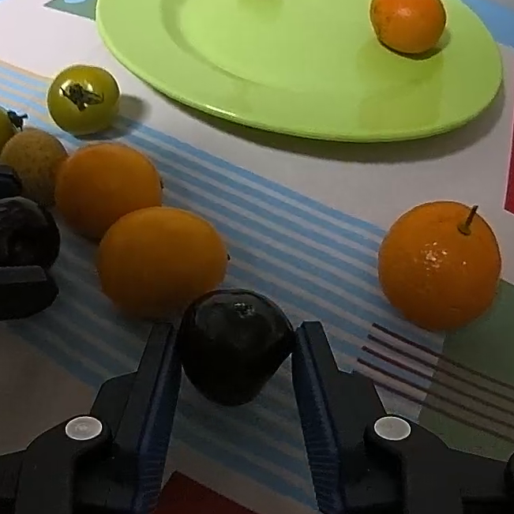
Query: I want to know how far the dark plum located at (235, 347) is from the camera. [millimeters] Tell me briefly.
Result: Along the camera's viewing axis, the dark plum located at (235, 347) is 106 mm out.
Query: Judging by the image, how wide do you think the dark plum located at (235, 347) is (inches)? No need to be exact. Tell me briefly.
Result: The breadth of the dark plum located at (235, 347) is about 1 in.
